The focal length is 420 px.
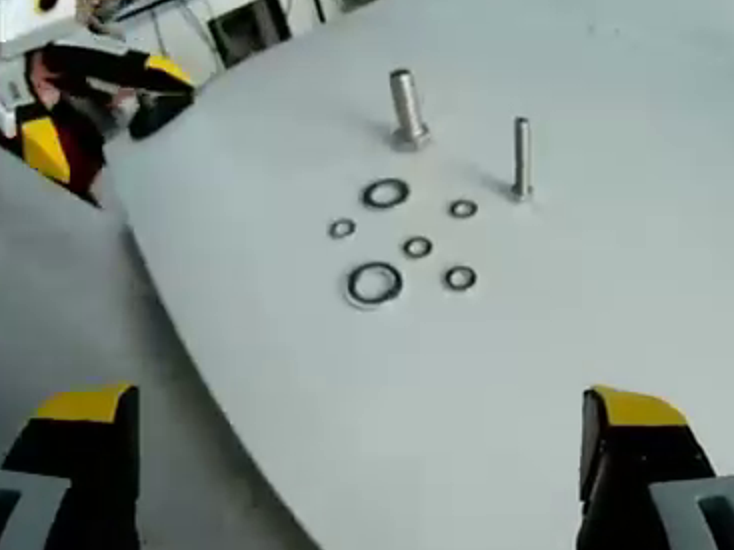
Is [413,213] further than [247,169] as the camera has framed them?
No

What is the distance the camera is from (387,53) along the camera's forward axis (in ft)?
1.586

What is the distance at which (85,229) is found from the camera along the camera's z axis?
12.50 inches

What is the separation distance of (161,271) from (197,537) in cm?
20.5

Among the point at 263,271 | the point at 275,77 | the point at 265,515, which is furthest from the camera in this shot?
the point at 275,77

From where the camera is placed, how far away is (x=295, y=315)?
0.824 feet

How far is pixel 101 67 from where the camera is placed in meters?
0.250

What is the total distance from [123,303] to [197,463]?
0.512 feet

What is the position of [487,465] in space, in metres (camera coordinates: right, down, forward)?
(0.054, 0.086, 0.173)

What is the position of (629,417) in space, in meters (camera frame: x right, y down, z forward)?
(0.061, 0.036, 0.083)

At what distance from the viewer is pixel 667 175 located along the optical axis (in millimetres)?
250

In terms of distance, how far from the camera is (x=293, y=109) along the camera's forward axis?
430 millimetres

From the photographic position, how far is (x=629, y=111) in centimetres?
30.4

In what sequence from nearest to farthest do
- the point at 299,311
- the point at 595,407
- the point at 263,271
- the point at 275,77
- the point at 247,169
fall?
the point at 595,407 → the point at 299,311 → the point at 263,271 → the point at 247,169 → the point at 275,77

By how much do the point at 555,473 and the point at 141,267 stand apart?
1.063 ft

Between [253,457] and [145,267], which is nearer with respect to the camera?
[253,457]

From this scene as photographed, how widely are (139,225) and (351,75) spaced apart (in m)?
0.293

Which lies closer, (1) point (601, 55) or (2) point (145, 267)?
(2) point (145, 267)

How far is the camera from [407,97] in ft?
0.976

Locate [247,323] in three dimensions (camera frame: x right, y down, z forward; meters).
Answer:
(-0.073, 0.031, 0.254)

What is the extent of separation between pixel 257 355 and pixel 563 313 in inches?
6.72

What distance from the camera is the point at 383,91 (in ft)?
1.353

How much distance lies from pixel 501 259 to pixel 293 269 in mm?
132
